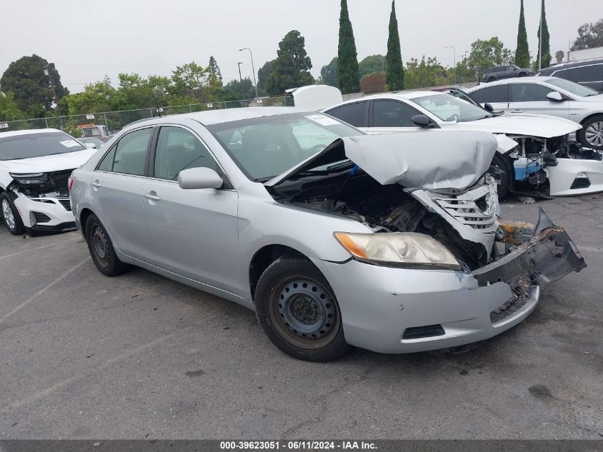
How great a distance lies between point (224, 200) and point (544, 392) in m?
2.36

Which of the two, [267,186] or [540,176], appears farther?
[540,176]

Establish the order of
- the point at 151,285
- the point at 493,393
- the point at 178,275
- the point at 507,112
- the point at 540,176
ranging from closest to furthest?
1. the point at 493,393
2. the point at 178,275
3. the point at 151,285
4. the point at 540,176
5. the point at 507,112

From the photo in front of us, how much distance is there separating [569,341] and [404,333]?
124cm

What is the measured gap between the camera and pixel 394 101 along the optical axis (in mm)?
8366

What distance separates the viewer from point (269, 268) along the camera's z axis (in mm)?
3389

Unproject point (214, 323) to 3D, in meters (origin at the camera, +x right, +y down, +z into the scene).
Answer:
(-0.70, 0.79, 4.24)

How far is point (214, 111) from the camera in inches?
181

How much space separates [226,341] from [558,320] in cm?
238

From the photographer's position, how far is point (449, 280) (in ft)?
9.53

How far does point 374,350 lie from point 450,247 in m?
0.88

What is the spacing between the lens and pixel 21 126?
92.2 ft

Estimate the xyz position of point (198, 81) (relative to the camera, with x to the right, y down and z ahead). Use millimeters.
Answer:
(-10321, -14501, 52288)

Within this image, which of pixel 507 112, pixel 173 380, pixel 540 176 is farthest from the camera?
pixel 507 112

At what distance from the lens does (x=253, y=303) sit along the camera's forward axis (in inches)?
146

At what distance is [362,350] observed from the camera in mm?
3498

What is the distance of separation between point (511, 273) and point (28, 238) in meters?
7.67

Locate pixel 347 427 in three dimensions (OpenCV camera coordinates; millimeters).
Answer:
(241, 1053, 2732)

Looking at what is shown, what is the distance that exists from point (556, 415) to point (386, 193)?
1784 mm

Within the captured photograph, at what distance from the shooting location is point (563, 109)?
1029 cm

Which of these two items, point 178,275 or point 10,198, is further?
point 10,198

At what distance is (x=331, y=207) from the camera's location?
3660mm

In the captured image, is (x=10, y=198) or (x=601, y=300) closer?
(x=601, y=300)
